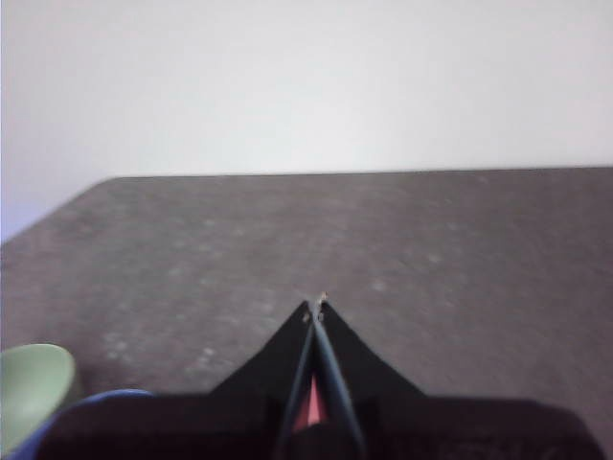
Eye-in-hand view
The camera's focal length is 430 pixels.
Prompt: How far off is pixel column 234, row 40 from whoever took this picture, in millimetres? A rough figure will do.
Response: 781 millimeters

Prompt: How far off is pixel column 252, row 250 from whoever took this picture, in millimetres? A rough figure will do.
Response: 674 millimeters

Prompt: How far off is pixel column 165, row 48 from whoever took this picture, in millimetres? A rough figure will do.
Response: 828 millimeters

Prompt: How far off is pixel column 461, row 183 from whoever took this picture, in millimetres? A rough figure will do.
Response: 739 millimeters

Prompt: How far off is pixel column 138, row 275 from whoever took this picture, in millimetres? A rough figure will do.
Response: 670 millimeters

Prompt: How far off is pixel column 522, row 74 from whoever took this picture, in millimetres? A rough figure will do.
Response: 674 millimeters

